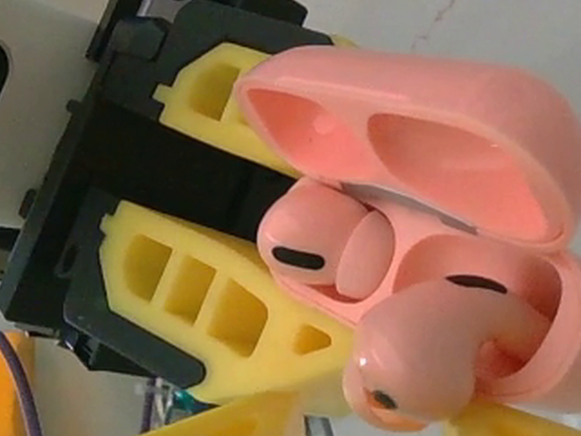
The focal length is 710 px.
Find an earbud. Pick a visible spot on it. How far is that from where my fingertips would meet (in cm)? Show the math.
Where the fingertips would meet: at (374, 424), depth ≈ 9.4 cm
Earbud: at (417, 346), depth ≈ 8.0 cm
Ahead = object depth − fingertip depth = 8.0 − 9.4 = -1.4 cm
Right of the fingertips ≈ 0.5 cm
Down from the fingertips ≈ -1.4 cm
Total distance = √(ahead² + right² + down²) = √((-1.4)² + 0.5² + (-1.4)²) = 2.0 cm
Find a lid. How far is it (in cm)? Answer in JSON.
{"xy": [429, 107], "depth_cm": 7.8}
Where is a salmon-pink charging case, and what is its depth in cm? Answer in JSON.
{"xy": [466, 152], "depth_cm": 8.6}
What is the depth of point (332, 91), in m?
0.089
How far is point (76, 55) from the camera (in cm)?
16.4
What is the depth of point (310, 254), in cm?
10.3
